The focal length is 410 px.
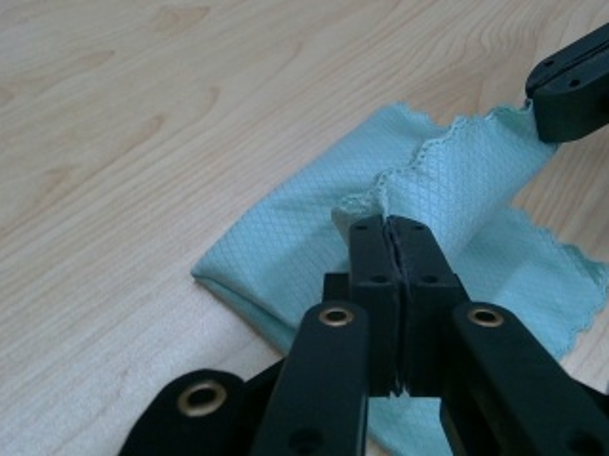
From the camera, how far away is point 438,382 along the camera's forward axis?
0.07 meters

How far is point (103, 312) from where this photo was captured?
153 mm

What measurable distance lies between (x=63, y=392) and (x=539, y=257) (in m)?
0.19

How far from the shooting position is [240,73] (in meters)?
0.23

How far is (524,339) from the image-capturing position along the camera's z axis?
0.198ft

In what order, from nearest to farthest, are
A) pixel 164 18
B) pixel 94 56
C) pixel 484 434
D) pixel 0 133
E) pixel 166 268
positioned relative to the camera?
pixel 484 434 → pixel 166 268 → pixel 0 133 → pixel 94 56 → pixel 164 18

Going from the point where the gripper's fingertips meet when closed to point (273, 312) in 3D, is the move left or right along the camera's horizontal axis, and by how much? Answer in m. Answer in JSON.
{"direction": "left", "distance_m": 0.031}

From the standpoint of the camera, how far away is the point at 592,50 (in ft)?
0.41

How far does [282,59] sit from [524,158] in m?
0.16

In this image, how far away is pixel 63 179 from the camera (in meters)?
0.18

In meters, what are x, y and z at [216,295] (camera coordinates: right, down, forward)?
(-0.033, 0.025, 0.159)

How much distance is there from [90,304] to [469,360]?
13.8 centimetres

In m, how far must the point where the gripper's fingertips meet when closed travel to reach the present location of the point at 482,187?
0.04

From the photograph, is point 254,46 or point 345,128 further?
point 254,46

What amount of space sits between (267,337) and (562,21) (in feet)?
1.06

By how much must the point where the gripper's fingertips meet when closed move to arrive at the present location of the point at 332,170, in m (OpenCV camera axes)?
(-0.008, -0.033, 0.068)

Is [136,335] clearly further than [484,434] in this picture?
Yes

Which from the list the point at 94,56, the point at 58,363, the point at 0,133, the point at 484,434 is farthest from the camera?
the point at 94,56

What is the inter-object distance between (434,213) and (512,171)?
0.04 metres

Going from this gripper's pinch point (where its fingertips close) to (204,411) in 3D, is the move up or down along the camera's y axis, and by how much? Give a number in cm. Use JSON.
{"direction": "down", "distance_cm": 1.7}

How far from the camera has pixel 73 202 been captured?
0.18 metres

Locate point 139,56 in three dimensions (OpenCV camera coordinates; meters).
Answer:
(-0.088, -0.093, 0.233)

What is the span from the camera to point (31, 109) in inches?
8.07

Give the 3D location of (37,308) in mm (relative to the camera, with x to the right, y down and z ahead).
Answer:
(-93, 28, 153)

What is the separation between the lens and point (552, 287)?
166 millimetres

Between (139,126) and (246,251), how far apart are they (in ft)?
0.31

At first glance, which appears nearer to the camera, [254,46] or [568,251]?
[568,251]
